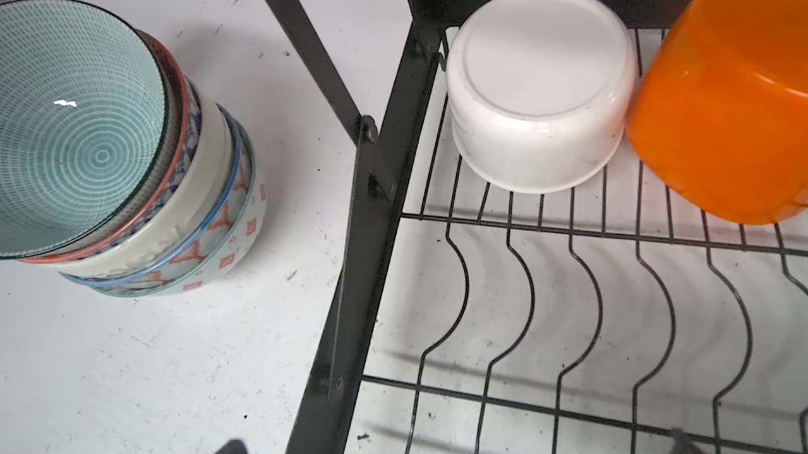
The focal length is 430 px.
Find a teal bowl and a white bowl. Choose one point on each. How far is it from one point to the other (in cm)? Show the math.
Teal bowl: pixel (30, 154), depth: about 21.6 cm
White bowl: pixel (539, 75), depth: about 22.1 cm
Difference in the image plane: about 26.2 cm
Depth difference = 22.1 - 21.6 = 0.5 cm
Straight-line distance = sqrt(difference in the image plane^2 + depth difference^2) = sqrt(26.2^2 + 0.5^2) = 26.2 cm
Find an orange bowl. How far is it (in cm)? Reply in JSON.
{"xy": [779, 72], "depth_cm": 17.4}
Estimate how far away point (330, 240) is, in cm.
28.4
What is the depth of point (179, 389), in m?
0.26
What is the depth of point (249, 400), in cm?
25.2
